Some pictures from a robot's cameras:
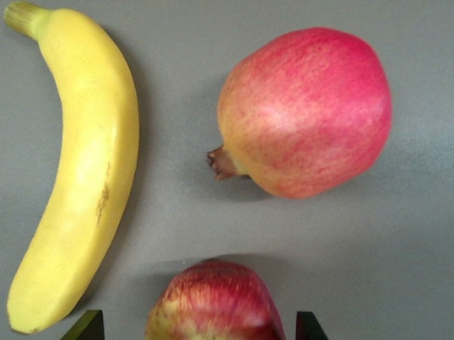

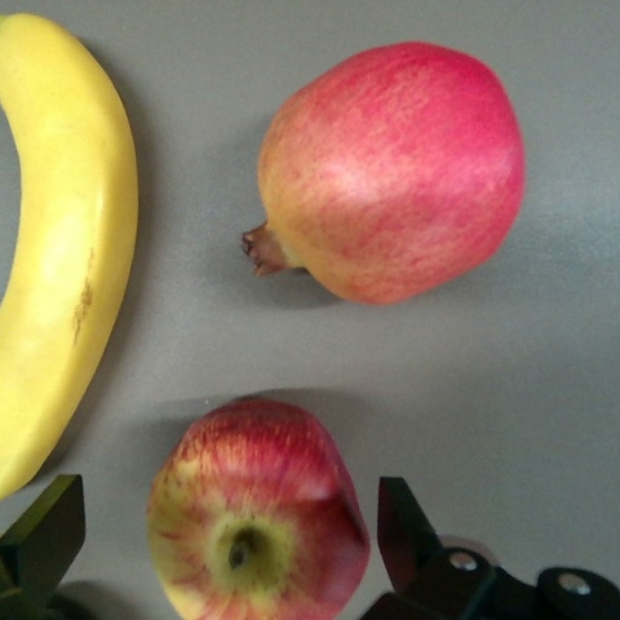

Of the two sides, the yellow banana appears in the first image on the left.
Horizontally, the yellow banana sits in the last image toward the left.
